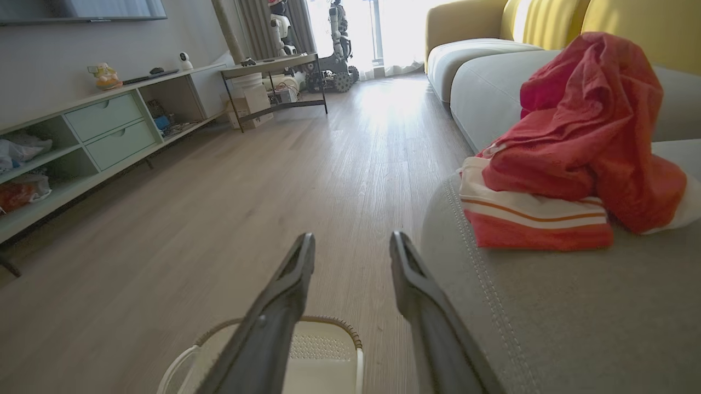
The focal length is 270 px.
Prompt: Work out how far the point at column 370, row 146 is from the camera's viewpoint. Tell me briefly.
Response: The distance between the lens and the point at column 370, row 146 is 61.2 inches.

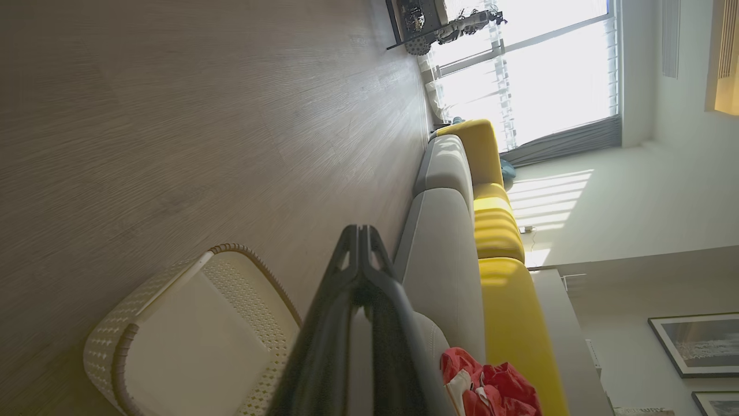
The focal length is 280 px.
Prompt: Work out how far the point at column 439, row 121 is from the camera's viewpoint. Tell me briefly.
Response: The distance between the lens and the point at column 439, row 121 is 148.0 inches.

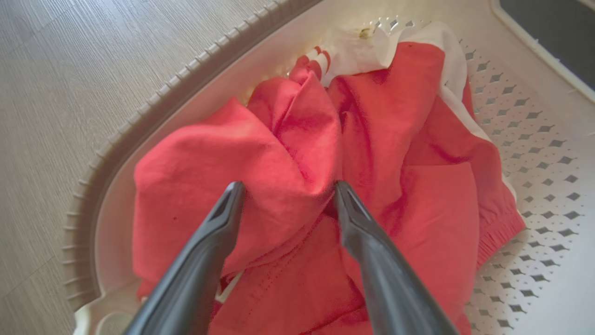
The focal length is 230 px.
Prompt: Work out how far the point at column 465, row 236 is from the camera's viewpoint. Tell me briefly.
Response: The distance between the lens and the point at column 465, row 236 is 4.9 inches.

